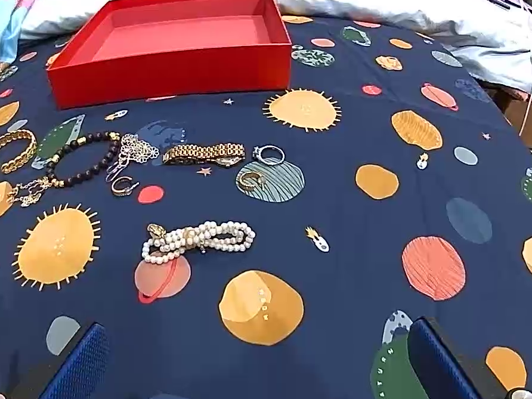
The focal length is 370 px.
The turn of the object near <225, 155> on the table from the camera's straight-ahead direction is 84 deg.
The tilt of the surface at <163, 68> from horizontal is 89 deg.
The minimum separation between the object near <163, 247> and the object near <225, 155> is 2.6 inches.
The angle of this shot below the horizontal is 47 deg.
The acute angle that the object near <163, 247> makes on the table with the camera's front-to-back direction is 83 deg.
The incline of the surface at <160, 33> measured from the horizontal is 2 deg.
